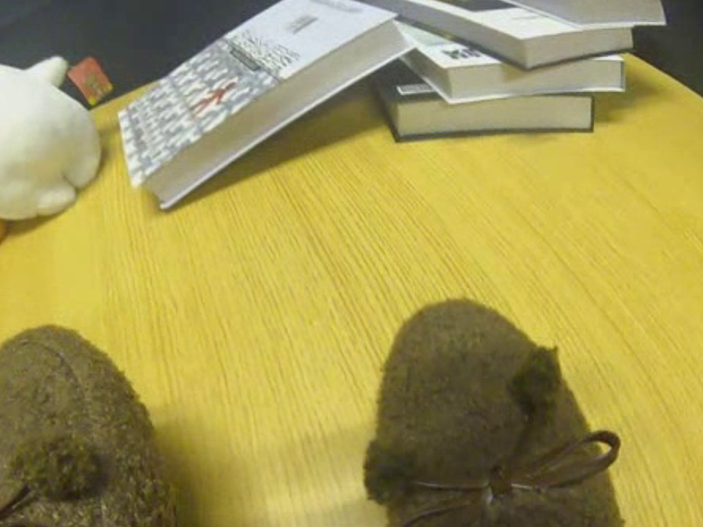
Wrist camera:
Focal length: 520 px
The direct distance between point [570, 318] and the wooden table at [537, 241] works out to 2.4 inches.
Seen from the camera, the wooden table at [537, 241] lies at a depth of 12.3 inches.
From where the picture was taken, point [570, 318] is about 10.8 inches away.
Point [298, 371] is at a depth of 10.8 inches.
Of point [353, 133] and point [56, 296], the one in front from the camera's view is point [56, 296].
